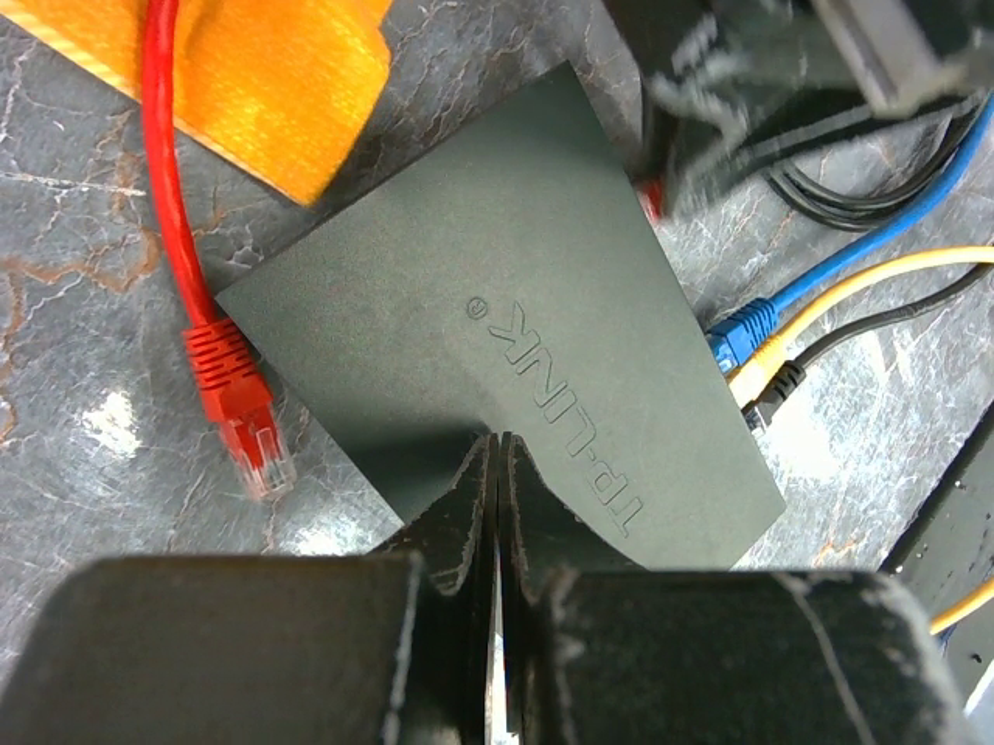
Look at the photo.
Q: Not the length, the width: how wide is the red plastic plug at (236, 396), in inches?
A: 0.6 inches
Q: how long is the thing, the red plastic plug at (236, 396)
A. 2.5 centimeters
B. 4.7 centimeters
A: B
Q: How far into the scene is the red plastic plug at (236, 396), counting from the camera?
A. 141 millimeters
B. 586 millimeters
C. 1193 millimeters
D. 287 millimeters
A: A
